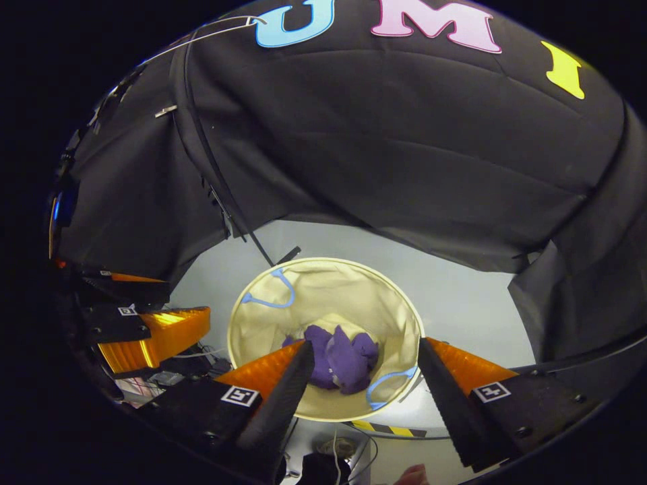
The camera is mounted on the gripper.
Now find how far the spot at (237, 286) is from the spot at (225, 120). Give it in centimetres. Looks like 92.7 cm.
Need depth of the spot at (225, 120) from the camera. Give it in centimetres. That's 69.2 cm.
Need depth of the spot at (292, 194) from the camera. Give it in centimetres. Estimated at 97.8 cm.
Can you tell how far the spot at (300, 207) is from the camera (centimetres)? Close to 107.4 cm.
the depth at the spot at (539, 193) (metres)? The depth is 0.436 m.
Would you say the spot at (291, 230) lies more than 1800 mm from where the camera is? no
